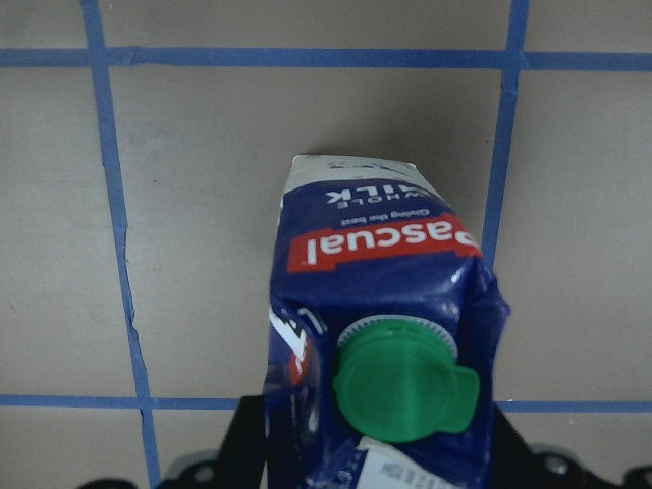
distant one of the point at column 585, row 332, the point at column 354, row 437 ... The point at column 585, row 332
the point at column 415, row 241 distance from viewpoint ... 13 centimetres
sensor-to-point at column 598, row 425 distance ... 35 centimetres
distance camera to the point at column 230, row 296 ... 32 centimetres
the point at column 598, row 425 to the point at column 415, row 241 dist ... 32 centimetres
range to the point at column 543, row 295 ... 32 centimetres
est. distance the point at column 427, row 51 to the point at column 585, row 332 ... 22 centimetres
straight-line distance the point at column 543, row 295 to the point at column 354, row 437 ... 24 centimetres
